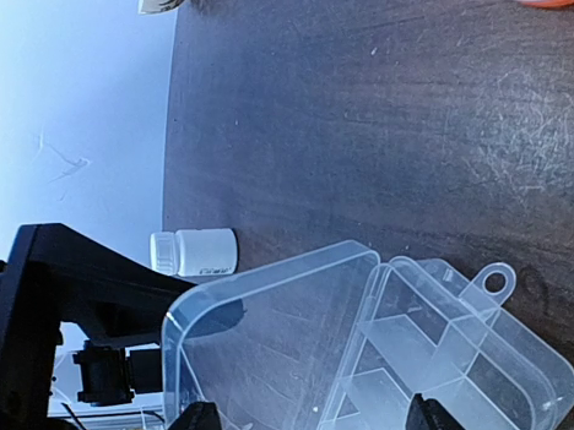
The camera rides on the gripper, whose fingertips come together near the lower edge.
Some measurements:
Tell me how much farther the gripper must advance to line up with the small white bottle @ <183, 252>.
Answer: 167mm
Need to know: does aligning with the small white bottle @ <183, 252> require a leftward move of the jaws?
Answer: yes
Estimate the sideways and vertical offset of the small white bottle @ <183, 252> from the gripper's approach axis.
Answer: 84mm left, 52mm down
